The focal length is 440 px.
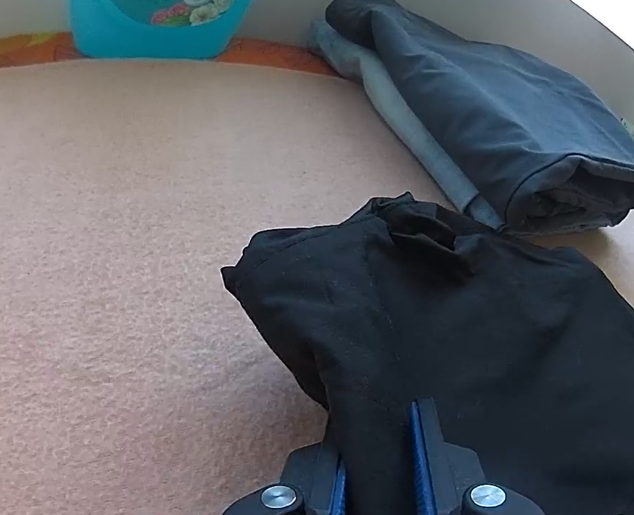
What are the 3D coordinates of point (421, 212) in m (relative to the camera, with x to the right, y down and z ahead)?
(0.039, -0.017, 0.166)

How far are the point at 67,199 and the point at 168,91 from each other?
0.419 ft

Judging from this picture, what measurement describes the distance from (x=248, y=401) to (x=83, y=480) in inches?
2.70

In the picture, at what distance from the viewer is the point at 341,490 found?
3.21 inches

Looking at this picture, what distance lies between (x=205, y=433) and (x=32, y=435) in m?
0.06

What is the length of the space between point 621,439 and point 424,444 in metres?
0.11

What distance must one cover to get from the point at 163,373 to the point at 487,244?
0.14m

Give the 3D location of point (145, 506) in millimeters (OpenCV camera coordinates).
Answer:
(-58, 77, 119)

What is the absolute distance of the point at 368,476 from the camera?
9.5cm

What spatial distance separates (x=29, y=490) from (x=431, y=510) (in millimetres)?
126

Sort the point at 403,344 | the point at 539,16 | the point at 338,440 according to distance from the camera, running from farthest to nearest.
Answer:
the point at 539,16 → the point at 403,344 → the point at 338,440

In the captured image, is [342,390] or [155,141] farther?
[155,141]

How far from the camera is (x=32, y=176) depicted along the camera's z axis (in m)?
0.20

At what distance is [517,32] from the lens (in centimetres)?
47.8

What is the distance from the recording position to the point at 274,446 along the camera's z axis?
14.7 centimetres

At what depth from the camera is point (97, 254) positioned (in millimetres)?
180

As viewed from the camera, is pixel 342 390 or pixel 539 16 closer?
pixel 342 390

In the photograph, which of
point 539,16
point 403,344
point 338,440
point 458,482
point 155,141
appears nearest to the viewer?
point 458,482

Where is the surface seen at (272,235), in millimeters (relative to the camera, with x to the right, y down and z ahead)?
(-14, -7, 143)

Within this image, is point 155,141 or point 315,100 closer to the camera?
point 155,141

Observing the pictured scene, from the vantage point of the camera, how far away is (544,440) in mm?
135

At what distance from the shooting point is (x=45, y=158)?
209mm

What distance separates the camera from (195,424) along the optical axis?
0.474 ft
